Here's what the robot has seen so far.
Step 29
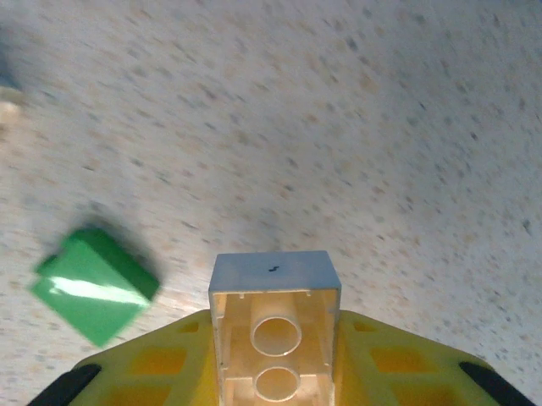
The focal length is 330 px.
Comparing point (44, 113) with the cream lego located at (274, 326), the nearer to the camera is the cream lego located at (274, 326).
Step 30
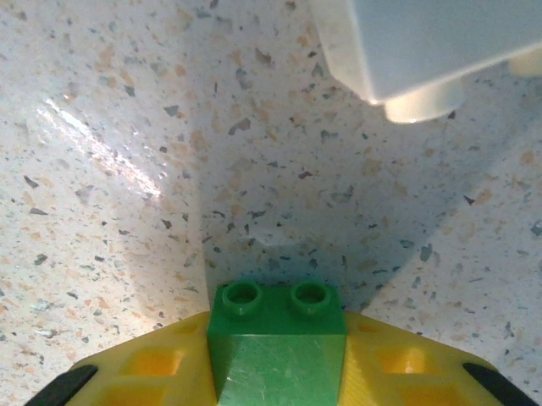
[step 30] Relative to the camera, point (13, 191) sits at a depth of seventy-four millimetres.
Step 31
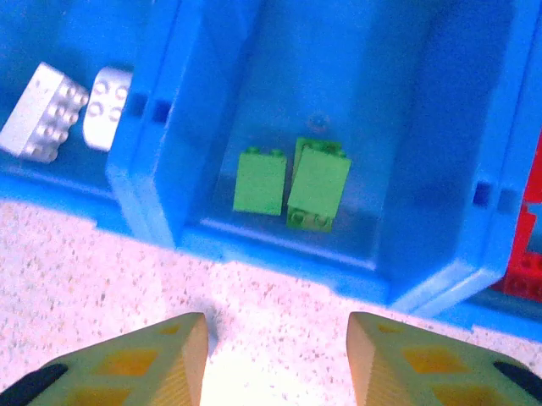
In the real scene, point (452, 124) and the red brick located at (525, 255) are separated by one hundred twenty-one millimetres, point to point.
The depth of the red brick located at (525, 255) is two hundred twenty-four millimetres.
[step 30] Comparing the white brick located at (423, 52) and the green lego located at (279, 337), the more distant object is the green lego.
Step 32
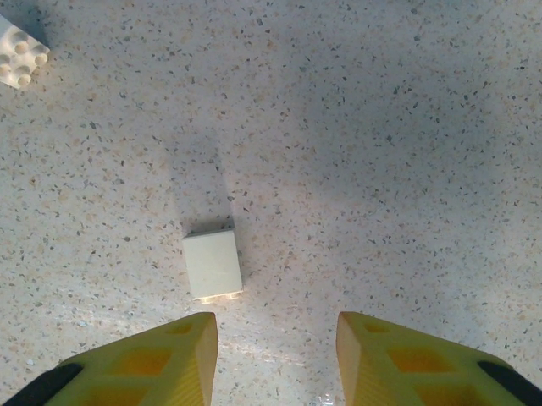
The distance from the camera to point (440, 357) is sixty-six millimetres.
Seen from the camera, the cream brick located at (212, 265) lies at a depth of one hundred ninety-nine millimetres.
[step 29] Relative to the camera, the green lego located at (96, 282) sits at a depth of one hundred twenty-nine millimetres.
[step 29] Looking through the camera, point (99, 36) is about one hundred twenty-five millimetres away.
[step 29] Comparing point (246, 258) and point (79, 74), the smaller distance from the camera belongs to point (246, 258).
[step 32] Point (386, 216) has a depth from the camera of two hundred nineteen millimetres.
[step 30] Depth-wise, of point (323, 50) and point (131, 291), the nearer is point (323, 50).
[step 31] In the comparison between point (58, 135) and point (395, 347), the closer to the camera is point (395, 347).
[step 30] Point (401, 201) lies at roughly seventy-five millimetres from the camera.
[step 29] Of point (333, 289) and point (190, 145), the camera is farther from point (190, 145).
